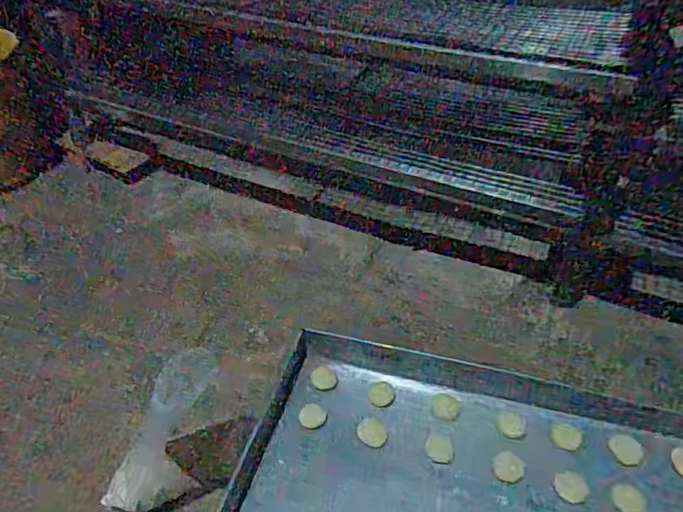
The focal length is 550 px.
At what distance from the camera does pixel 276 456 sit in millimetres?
651

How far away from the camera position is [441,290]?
88.0 cm

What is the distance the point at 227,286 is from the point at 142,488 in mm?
289

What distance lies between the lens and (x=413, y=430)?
2.266 feet

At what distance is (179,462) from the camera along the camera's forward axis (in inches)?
24.78

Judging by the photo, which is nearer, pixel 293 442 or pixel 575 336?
pixel 293 442

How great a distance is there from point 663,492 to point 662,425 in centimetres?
7.8

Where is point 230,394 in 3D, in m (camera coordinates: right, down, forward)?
(-0.149, 0.183, 0.717)

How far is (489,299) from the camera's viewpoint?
33.93 inches

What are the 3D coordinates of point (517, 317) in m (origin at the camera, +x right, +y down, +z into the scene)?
(0.253, 0.090, 0.847)

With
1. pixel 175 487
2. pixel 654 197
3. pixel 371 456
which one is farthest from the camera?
pixel 654 197

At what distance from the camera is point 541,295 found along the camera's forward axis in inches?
33.15

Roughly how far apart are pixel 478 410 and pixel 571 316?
0.724 feet

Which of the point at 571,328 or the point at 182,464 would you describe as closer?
the point at 182,464

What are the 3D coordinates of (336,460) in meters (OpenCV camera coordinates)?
(-0.009, 0.244, 0.665)

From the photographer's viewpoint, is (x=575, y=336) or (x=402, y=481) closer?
(x=402, y=481)

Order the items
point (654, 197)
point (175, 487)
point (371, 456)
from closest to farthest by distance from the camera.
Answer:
1. point (175, 487)
2. point (371, 456)
3. point (654, 197)

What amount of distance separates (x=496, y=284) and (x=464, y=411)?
0.234 m

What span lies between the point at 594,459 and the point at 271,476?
36.6 cm

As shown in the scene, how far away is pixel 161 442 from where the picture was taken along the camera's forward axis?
2.082 ft

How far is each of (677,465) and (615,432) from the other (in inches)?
2.47

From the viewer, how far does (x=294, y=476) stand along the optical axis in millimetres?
643

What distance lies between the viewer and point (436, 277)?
0.886 m
